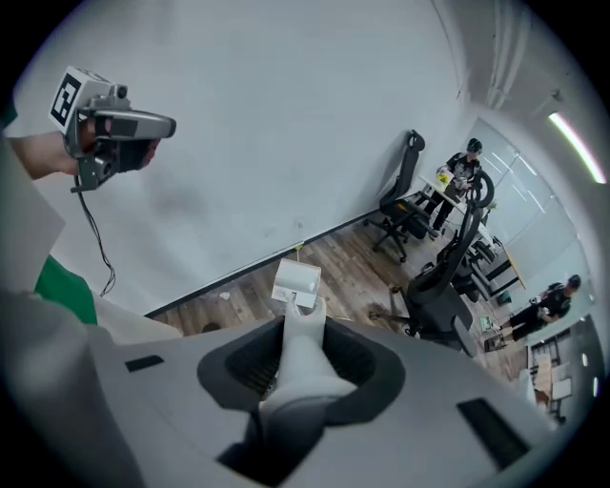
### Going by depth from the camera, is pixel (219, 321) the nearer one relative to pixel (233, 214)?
no

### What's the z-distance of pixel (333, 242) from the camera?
approximately 138.8cm

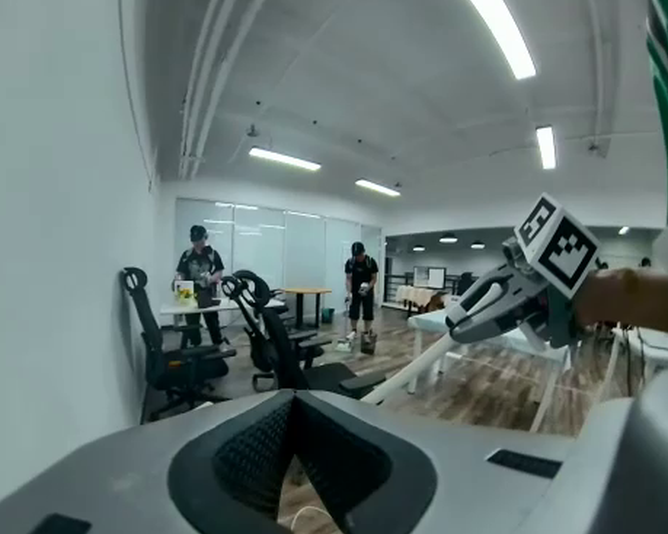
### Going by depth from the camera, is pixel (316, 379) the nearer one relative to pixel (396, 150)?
yes

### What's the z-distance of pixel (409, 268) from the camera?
approximately 595.5cm

